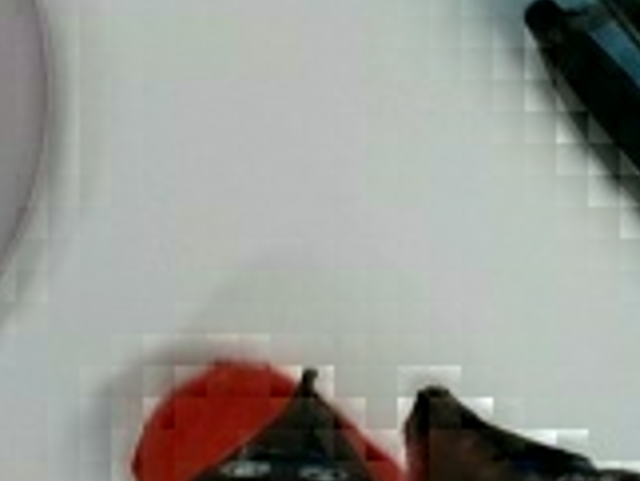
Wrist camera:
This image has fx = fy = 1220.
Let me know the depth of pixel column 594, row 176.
42.2cm
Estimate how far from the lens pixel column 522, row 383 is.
42.2cm
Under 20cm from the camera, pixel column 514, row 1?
No
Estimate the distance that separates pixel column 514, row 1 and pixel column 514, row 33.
1.0cm
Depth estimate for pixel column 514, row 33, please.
41.7cm
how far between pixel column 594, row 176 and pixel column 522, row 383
7.3cm
